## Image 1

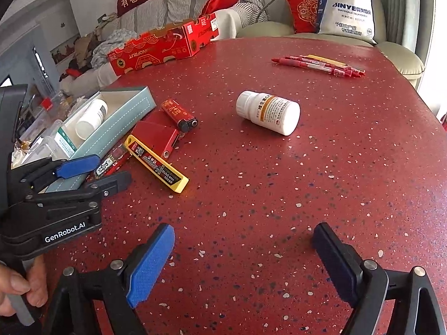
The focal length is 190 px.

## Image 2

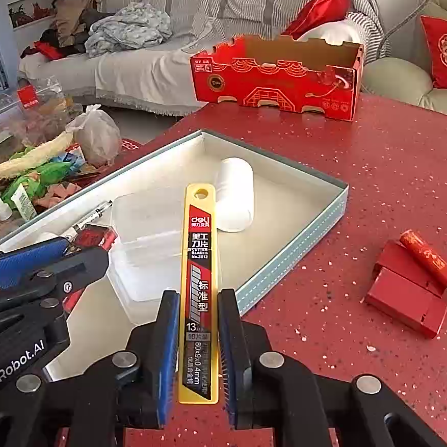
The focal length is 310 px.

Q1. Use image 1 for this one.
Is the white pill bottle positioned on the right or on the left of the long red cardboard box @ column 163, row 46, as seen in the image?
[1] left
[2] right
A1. [2]

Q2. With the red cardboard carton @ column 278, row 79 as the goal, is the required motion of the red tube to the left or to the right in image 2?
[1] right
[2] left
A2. [2]

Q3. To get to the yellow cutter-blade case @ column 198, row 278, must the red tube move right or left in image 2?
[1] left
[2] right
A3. [1]

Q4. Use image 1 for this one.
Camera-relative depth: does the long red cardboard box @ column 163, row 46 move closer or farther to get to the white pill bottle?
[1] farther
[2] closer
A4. [2]

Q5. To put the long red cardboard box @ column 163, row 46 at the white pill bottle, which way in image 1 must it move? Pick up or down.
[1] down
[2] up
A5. [1]

